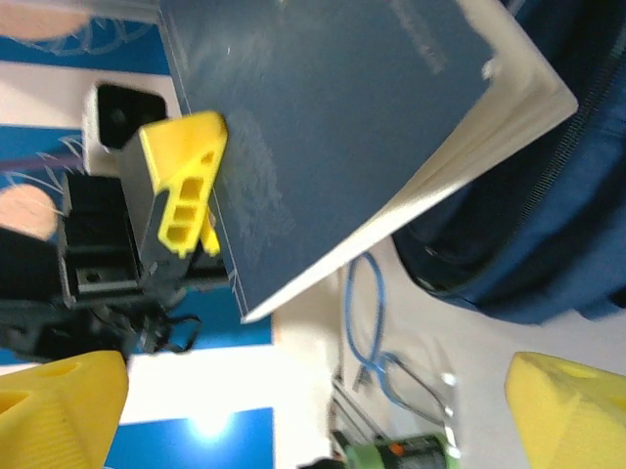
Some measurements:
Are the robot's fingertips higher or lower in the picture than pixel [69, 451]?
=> higher
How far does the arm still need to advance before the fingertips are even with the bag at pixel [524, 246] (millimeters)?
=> 127 millimeters
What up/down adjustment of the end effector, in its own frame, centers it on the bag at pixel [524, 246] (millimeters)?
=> down 34 millimeters
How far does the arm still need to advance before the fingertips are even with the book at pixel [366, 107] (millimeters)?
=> 34 millimeters
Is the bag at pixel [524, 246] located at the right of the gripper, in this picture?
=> yep
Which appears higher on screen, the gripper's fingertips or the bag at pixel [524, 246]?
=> the bag at pixel [524, 246]
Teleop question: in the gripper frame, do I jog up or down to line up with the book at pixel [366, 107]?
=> up
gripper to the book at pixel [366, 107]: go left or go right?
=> right
